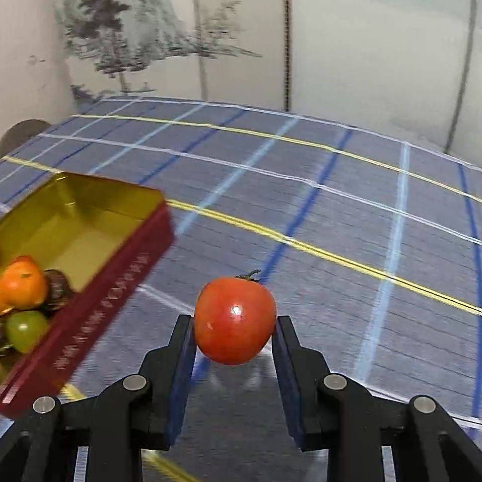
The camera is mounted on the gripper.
Prompt: Counting pixel columns from the left edge, does the green tomato at (26,326) sit in a lower-numbered column than the red tomato at (236,311)?
Response: yes

Prompt: Scanning the picture left to right like English text, which would you reach first, the red tomato at (236,311) or the green tomato at (26,326)?
Response: the green tomato

